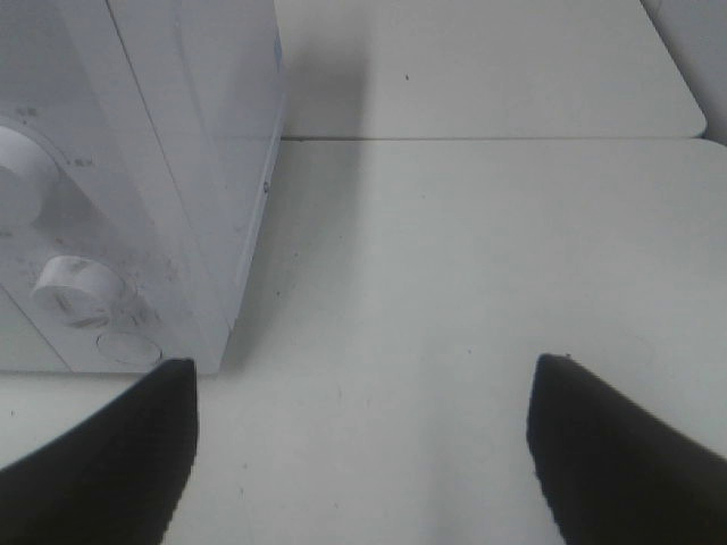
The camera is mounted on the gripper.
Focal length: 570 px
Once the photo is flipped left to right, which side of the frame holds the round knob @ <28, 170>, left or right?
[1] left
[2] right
2
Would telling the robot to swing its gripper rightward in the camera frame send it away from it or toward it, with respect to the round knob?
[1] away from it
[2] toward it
1
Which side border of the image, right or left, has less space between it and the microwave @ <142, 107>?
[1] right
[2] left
2
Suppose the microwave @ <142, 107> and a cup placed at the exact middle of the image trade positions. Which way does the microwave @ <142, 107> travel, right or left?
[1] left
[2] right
2
